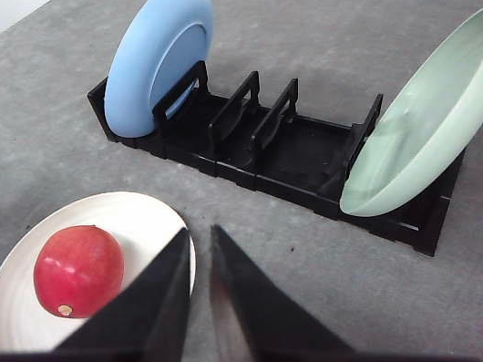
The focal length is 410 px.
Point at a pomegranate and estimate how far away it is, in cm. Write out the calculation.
Location: (78, 266)
Edge pixels: (78, 226), (78, 317)
Span in pixels = 317 - 226 = 91 px
Actual span ≈ 7.7 cm
Depth = focal length · actual span / span in pixels = 410 · 7.7 / 91 = 34.7 cm
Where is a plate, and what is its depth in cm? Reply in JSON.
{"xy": [143, 224], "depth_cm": 44.1}
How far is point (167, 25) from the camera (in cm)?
41.0
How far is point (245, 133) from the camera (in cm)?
50.4
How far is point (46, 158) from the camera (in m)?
0.565
